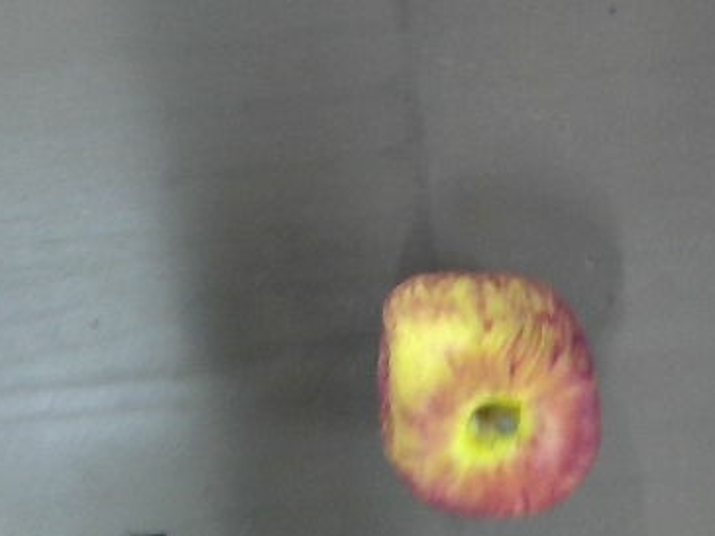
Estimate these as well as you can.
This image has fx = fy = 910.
1. What's the spatial distance between the surface at (230, 269) and the surface at (686, 161), in cm?
That's roughly 16.2 cm.
2. I'd like the distance from the camera to the surface at (67, 81). [cm]
The surface at (67, 81) sits about 30.3 cm away.
3. At what distance from the camera does the surface at (690, 85) appear, in cm?
Estimated at 30.9 cm.
4. Depth estimate for the surface at (558, 525), please. [cm]
33.5 cm.
5. Next, the distance between the surface at (558, 525) and the surface at (67, 81). [cm]
Close to 23.4 cm.
6. Please determine how far apart the surface at (690, 85) and the surface at (114, 305) are. [cm]
Roughly 21.2 cm.
7. Camera distance of the surface at (686, 161), in cm?
Maybe 31.3 cm.
